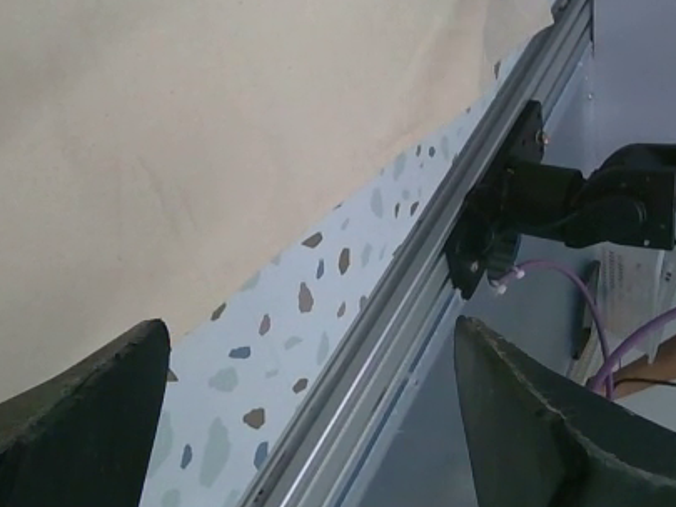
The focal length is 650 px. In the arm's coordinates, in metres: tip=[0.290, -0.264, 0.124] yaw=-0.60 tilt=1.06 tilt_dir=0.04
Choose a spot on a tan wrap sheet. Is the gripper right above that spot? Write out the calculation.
Tan wrap sheet: pixel (116, 44)
Where the gripper would land: (37, 234)
Error right in the image ≈ 0.037 m
Error up in the image ≈ 0.058 m
Image right, in the arm's axes = (cos(yaw), sin(yaw)) = (cos(-0.60), sin(-0.60)) = (0.825, -0.565)
Image up, in the arm's axes = (-sin(yaw), cos(yaw)) = (0.565, 0.825)
Move = error right × image right + error up × image up = 0.037 × (0.825, -0.565) + 0.058 × (0.565, 0.825) = (0.063, 0.027) m
New position = tip + move = (0.290, -0.264) + (0.063, 0.027) = (0.353, -0.237) m
Length of the move = √(0.063² + 0.027²) = 0.069 m
Lined up (within 0.02 m)? 0.069 ≥ 0.02, so no
